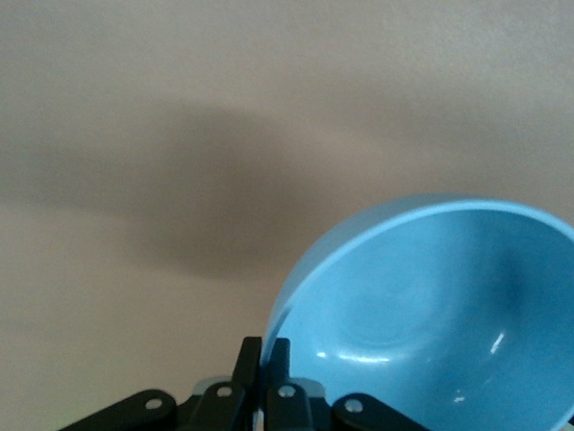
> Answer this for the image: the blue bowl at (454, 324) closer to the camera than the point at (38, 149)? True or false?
true
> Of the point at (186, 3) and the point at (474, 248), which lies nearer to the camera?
the point at (474, 248)
